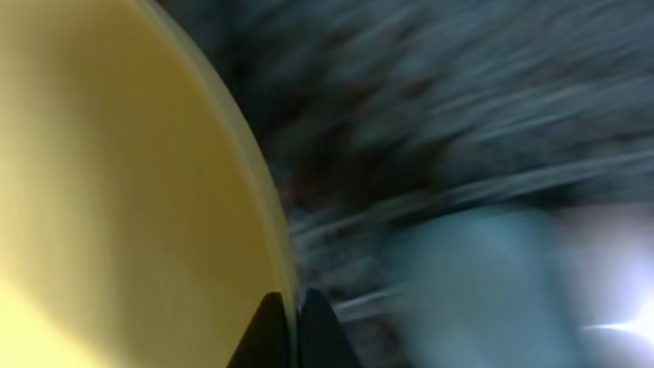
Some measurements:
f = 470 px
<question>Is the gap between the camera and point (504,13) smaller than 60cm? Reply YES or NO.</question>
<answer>YES</answer>
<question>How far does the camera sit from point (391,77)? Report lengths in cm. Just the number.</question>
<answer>35.1</answer>
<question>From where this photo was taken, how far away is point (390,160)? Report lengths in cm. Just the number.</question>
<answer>34.1</answer>
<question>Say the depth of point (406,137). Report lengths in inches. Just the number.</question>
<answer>13.5</answer>
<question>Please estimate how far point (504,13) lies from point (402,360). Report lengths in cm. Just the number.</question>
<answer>25.6</answer>
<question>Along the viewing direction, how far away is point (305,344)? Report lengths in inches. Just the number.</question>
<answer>2.8</answer>
